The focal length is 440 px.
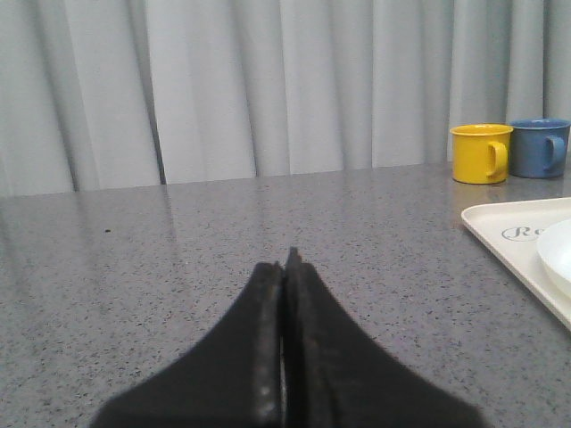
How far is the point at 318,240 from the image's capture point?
1.456 feet

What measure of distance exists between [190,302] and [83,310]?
0.282 ft

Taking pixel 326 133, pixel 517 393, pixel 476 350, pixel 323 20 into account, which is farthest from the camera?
pixel 326 133

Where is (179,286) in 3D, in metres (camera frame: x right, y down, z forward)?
(-0.091, 0.079, 0.374)

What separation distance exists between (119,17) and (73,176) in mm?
271

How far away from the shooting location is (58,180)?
719mm

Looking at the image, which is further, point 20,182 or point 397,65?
point 20,182

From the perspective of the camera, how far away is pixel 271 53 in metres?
0.678

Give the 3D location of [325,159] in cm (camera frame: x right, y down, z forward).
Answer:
(6.4, -5.7, 71.5)

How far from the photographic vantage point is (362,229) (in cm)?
45.8

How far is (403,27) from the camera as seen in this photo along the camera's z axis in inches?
25.87

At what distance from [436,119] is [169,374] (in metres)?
0.710

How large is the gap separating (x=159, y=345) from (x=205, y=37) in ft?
1.622

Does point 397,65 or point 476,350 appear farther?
point 397,65

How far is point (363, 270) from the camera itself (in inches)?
14.57

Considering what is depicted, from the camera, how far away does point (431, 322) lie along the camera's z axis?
0.957 feet

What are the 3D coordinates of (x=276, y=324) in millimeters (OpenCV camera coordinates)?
(-2, 26, 87)

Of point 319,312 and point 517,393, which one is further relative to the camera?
point 517,393

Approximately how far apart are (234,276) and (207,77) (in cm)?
39.2

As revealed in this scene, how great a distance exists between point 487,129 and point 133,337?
52.0cm

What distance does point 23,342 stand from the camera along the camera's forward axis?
315 millimetres

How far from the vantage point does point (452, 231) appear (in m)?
0.433

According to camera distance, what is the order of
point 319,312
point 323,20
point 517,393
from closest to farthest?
point 319,312 → point 517,393 → point 323,20
